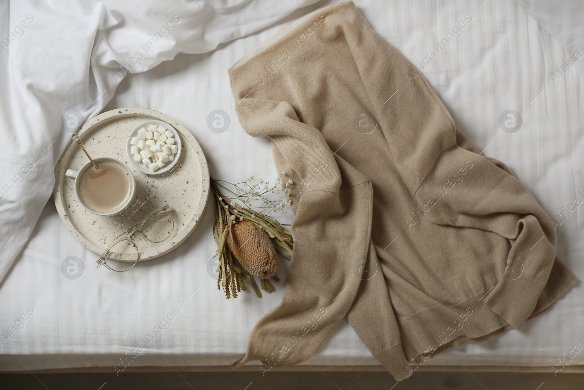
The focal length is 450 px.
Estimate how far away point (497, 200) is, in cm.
78.7
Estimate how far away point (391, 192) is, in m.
0.822
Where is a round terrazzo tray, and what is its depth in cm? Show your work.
Position in the image: (148, 186)
Edge pixels: (55, 177), (208, 192)
Size in pixels = √((208 − 55)² + (192 − 177)²) = 154 px
Actual size ≈ 26.6 cm
Distance = focal length × actual size ÷ size in pixels = 450 × 26.6 ÷ 154 = 77.7 cm
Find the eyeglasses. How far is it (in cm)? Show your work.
Position in the image: (127, 244)
Edge pixels: (98, 268), (175, 211)
Size in pixels = √((175 − 98)² + (268 − 211)²) = 96 px
Actual size ≈ 16.3 cm
Distance = focal length × actual size ÷ size in pixels = 450 × 16.3 ÷ 96 = 76.4 cm
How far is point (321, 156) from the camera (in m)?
0.782
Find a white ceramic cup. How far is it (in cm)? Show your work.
Position in the image: (85, 168)
Edge pixels: (65, 173), (135, 193)
Size in pixels = √((135 − 65)² + (193 − 173)²) = 73 px
Actual size ≈ 11.5 cm
Distance = focal length × actual size ÷ size in pixels = 450 × 11.5 ÷ 73 = 70.9 cm
